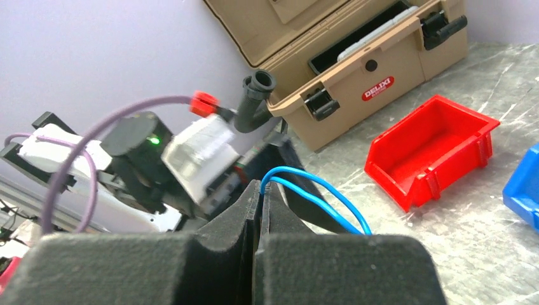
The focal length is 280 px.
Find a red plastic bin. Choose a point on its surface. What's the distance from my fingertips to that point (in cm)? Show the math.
Where the fingertips would meet: at (263, 186), depth ≈ 14.9 cm
Red plastic bin: at (435, 145), depth ≈ 50.7 cm
Forward = object depth - fingertip depth = 50.7 - 14.9 = 35.8 cm
Right of the fingertips ≈ 30.3 cm
Down from the fingertips ≈ -2.9 cm
Straight-line distance = √(forward² + right² + down²) = √(35.8² + 30.3² + (-2.9)²) = 47.0 cm
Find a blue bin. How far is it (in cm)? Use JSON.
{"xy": [521, 190], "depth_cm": 33.6}
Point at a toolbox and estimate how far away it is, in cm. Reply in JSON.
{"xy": [407, 36], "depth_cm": 53.0}
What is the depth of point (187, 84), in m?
0.741
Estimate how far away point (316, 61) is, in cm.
72.1
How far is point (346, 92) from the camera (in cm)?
57.9
